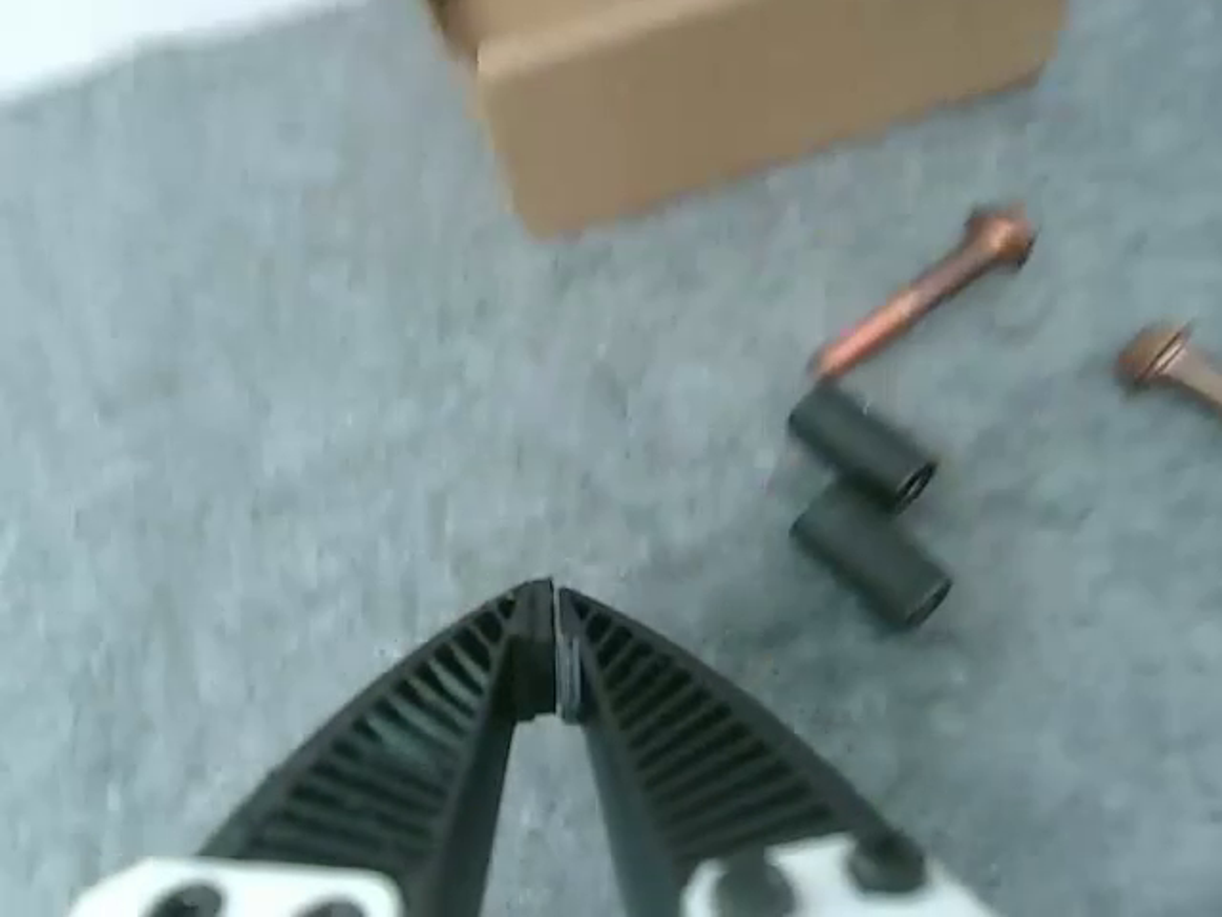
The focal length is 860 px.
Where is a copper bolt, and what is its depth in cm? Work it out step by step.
Position in the image: (1159, 354)
Edge pixels: (1169, 383), (1185, 328)
Apparent size = √((1185 − 1169)² + (383 − 328)²) = 57 px
Physical size ≈ 1.5 cm
Depth = focal length × physical size ÷ apparent size = 860 × 1.5 ÷ 57 = 22.6 cm
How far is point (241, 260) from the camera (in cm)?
29.9
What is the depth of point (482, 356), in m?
0.26
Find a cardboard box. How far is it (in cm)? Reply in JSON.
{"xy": [617, 104], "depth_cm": 24.3}
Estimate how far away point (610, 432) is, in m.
0.24
